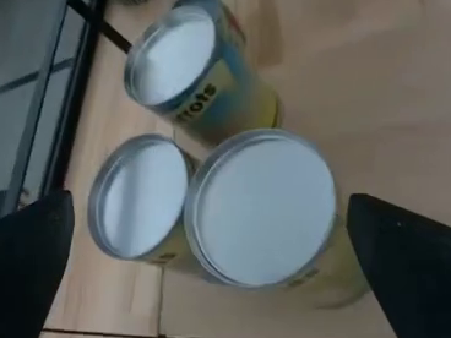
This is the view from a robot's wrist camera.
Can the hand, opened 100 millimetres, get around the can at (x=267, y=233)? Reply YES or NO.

YES

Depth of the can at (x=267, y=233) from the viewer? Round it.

6 inches

